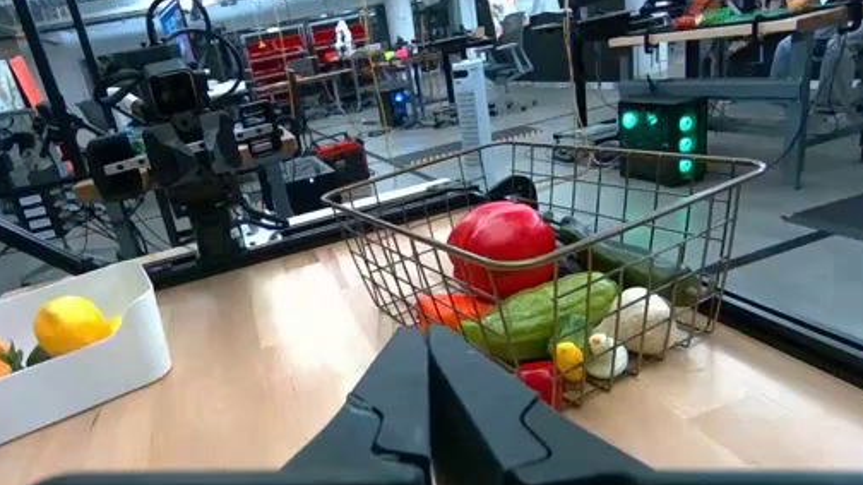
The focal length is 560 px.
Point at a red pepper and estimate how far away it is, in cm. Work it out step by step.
Position in the image: (545, 371)
Edge pixels: (528, 363), (562, 394)
Apparent size = sqrt((562 - 528)^2 + (394 - 363)^2) = 46 px
True size: about 2.8 cm
Distance from the camera = focal length * true size / apparent size = 560 * 2.8 / 46 = 34.1 cm
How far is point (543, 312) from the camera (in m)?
0.399
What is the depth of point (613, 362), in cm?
37.1
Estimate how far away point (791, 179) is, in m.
2.908
